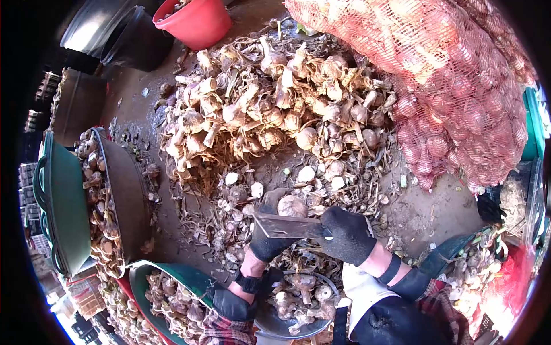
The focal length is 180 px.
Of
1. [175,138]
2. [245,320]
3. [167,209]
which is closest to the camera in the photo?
[245,320]

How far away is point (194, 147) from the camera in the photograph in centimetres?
41.1

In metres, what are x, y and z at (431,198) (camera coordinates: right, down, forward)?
(0.484, 0.070, 0.444)

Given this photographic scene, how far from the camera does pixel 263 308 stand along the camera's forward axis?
1.496 ft

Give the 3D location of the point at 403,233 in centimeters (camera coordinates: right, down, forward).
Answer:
(37.4, 18.0, 45.9)

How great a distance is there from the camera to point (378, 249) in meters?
0.254

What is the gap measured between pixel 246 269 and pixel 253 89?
34.9 cm

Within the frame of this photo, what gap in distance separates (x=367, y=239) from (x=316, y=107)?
339 mm

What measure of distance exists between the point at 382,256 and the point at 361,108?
0.336 metres

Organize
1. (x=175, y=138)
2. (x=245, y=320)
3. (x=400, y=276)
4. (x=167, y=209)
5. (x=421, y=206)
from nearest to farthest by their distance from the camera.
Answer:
(x=400, y=276) < (x=245, y=320) < (x=175, y=138) < (x=421, y=206) < (x=167, y=209)

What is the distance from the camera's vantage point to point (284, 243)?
0.917 feet

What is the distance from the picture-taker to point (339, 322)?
29.7 centimetres

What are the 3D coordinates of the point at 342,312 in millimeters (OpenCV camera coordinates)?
(132, 328, 322)

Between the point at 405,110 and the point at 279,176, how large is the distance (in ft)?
1.284

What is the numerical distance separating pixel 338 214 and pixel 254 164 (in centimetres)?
30.9

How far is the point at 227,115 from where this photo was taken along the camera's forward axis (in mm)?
352

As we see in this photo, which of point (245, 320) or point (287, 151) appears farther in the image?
point (287, 151)

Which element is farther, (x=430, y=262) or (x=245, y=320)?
(x=430, y=262)

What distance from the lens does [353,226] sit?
9.80 inches

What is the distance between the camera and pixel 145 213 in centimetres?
55.4

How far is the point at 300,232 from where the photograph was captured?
241 millimetres

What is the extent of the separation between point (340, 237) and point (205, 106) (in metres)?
0.371
